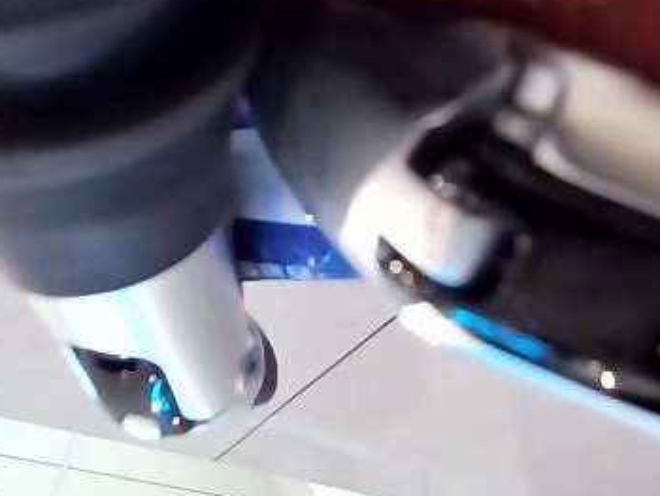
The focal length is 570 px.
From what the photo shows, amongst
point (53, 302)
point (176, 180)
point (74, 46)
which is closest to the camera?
point (74, 46)

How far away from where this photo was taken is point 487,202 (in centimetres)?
8.1

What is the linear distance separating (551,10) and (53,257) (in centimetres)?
7.9

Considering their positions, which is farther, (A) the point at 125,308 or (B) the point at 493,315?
(A) the point at 125,308

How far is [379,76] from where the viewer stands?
66 mm

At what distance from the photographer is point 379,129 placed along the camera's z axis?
0.067 m

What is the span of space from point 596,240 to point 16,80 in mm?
75

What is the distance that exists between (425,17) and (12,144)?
0.167 feet

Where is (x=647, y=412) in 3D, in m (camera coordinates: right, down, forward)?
(0.041, 0.021, 0.078)

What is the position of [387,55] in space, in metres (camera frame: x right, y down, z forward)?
(0.007, -0.023, 0.066)

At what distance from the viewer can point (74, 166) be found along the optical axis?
0.231 ft

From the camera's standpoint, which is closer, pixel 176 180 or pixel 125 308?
pixel 176 180

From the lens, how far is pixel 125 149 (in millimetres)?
72

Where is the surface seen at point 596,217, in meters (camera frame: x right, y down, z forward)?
(0.036, -0.004, 0.078)

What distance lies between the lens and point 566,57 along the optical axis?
6.3cm

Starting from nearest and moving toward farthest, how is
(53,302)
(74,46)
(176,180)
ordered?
(74,46) < (176,180) < (53,302)

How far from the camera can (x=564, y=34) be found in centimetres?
6.2

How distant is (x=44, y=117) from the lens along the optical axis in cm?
6.4

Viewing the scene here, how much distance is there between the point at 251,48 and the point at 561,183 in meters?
0.046

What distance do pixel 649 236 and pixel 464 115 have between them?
0.030m

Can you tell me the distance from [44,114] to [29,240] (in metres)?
0.029

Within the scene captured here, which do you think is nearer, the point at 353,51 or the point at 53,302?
the point at 353,51

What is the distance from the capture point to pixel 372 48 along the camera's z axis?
0.067m
